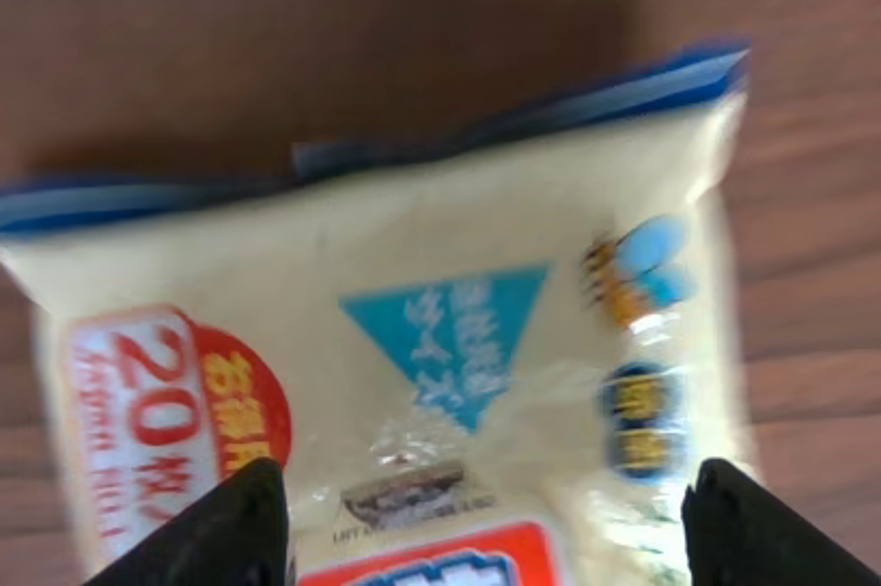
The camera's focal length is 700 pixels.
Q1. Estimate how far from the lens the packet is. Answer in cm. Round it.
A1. 11

